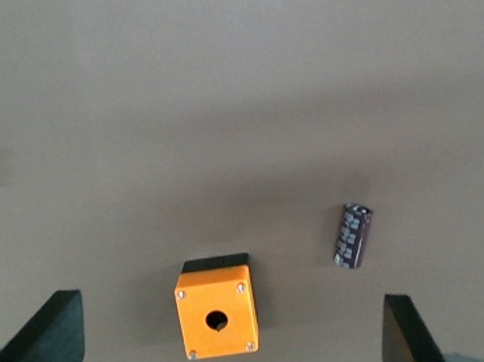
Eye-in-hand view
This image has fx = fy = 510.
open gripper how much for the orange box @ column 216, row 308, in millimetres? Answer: 75 millimetres
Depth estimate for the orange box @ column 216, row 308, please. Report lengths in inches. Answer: 19.6 inches
